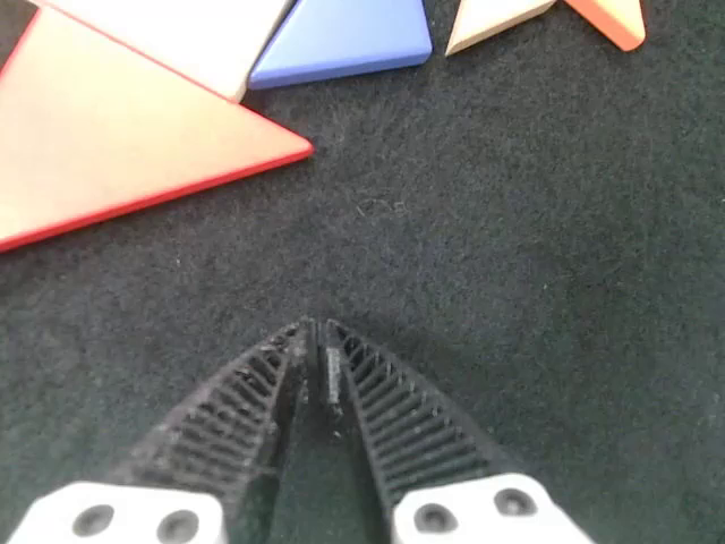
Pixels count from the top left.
Q1. how far away is the point at (406,31) from the camera in this shot
(a) 0.135 metres
(b) 0.085 metres
(c) 0.341 metres
(d) 0.214 metres
A1. a

Q2. Where along the depth axis is the point at (162,252), counting from the camera?
(a) 0.126 metres
(b) 0.085 metres
(c) 0.058 metres
A2. a

Q3. Please tell me the depth of the point at (583,118) as seen from the camera.
(a) 0.148 metres
(b) 0.081 metres
A3. a

Q4. The point at (22,54) or the point at (551,161), farther from camera?
(a) the point at (551,161)
(b) the point at (22,54)
A4. a

